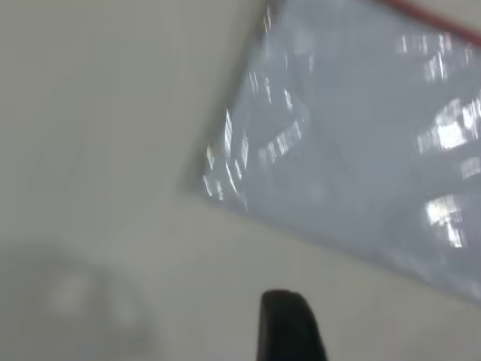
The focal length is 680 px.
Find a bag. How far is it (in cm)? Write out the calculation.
Location: (382, 130)
Edge pixels: (347, 251), (444, 18)
Size in the image = sqrt((444 - 347)^2 + (251 - 18)^2) = 252 px
True size ≈ 22.2 cm
Depth = focal length * true size / size in the image = 680 * 22.2 / 252 = 59.9 cm
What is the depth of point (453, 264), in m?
0.596
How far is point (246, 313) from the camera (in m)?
0.565
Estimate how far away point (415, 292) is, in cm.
59.0
